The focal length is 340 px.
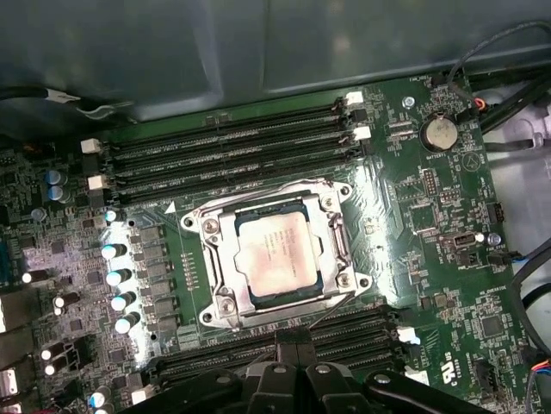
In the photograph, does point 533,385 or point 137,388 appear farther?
point 533,385

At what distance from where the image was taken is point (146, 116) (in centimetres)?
19.9

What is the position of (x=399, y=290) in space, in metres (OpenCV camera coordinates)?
(0.076, 0.048, 0.206)

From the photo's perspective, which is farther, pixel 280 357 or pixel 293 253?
pixel 293 253

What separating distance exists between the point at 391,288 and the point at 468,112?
0.12m

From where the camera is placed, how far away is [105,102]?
175 mm

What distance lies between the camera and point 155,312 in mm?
192

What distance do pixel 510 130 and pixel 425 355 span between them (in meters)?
0.16

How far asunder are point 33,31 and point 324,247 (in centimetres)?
16.0

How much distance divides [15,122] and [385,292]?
218 mm

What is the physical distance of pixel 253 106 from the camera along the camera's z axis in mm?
204

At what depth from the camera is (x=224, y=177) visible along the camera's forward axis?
0.20 metres

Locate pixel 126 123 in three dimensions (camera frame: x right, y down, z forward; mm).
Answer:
(-87, -51, 200)

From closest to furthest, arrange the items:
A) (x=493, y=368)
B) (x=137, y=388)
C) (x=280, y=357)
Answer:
(x=280, y=357) < (x=137, y=388) < (x=493, y=368)

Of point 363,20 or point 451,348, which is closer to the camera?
point 363,20

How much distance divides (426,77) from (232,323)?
0.19 m

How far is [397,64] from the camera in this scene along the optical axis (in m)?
0.20

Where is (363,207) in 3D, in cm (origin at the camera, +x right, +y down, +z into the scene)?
(5.4, -0.2, 20.7)

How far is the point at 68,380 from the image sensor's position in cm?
18.8

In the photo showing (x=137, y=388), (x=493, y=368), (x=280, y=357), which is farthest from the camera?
(x=493, y=368)

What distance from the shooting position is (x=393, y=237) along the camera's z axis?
207mm

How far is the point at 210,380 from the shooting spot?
0.10 meters

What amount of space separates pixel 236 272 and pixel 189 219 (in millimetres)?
41
